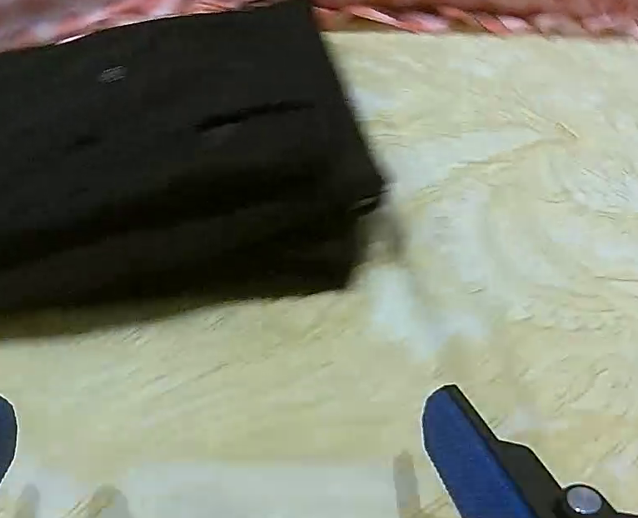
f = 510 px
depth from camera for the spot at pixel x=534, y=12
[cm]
36.2 cm.

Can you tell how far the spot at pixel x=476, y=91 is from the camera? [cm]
27.3 cm.

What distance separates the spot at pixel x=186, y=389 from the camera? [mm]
138 mm.

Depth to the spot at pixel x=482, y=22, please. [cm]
35.9 cm.

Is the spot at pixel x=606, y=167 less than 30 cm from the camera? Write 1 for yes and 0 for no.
1

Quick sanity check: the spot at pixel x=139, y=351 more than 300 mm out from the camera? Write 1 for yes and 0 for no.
0

